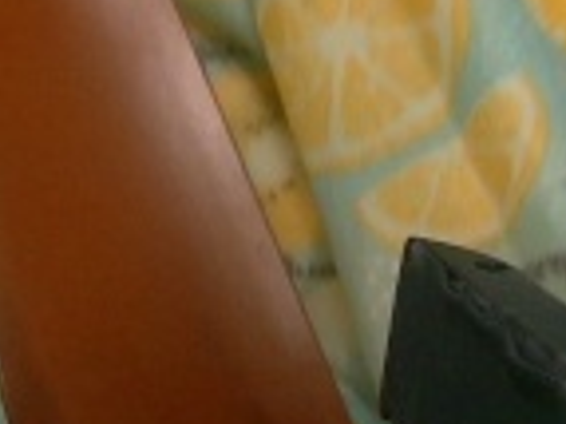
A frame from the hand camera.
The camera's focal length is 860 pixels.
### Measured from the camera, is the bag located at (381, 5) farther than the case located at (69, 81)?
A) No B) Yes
B) Yes

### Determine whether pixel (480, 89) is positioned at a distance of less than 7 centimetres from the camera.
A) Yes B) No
B) No

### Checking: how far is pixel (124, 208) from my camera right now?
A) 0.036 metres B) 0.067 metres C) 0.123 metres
C) 0.123 metres

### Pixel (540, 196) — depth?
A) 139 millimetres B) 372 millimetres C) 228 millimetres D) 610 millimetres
A) 139 millimetres

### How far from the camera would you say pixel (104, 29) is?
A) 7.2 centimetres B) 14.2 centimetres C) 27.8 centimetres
B) 14.2 centimetres

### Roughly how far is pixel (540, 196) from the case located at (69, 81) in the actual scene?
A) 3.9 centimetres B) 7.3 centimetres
B) 7.3 centimetres

